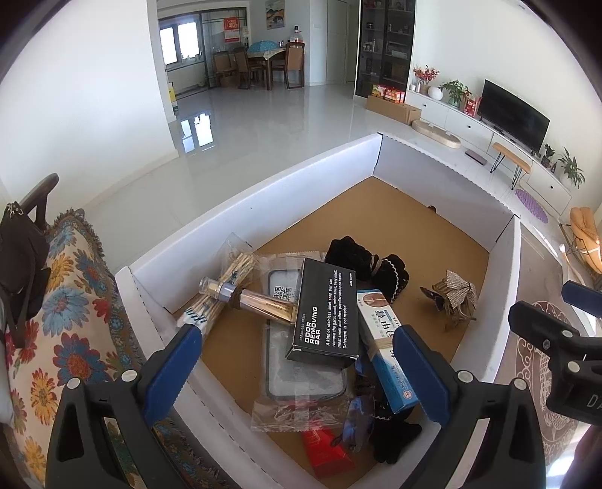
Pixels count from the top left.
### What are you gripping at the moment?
Nothing; the jaws are open.

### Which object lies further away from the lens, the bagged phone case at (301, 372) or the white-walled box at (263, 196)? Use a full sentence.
Ranking the bagged phone case at (301, 372) and the white-walled box at (263, 196) by depth, the farther comes out as the white-walled box.

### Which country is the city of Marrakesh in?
Marrakesh is in Morocco.

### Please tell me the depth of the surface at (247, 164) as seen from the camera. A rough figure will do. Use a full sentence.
Measured from the camera, the surface at (247, 164) is 5 feet away.

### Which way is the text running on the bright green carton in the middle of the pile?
That carton is black, not green.

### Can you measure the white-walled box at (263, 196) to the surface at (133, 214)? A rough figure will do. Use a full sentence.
The direct distance between the white-walled box at (263, 196) and the surface at (133, 214) works out to 5 feet.

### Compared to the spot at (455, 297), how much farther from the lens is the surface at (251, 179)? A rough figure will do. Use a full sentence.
Taking the spot at (455, 297) as the reference, the surface at (251, 179) is farther away by 4 feet.

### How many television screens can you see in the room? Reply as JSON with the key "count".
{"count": 1}

